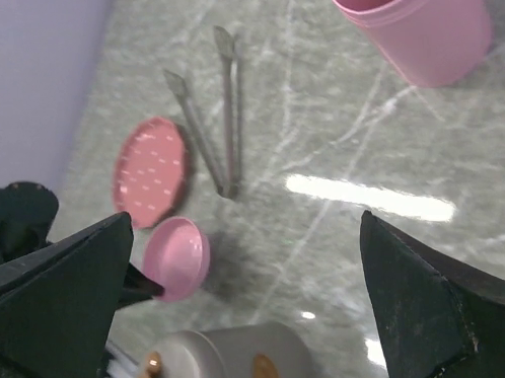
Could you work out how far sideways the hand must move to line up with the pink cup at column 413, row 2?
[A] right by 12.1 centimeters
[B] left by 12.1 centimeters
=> [A]
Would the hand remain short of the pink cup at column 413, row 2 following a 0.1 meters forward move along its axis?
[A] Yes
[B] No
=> [A]
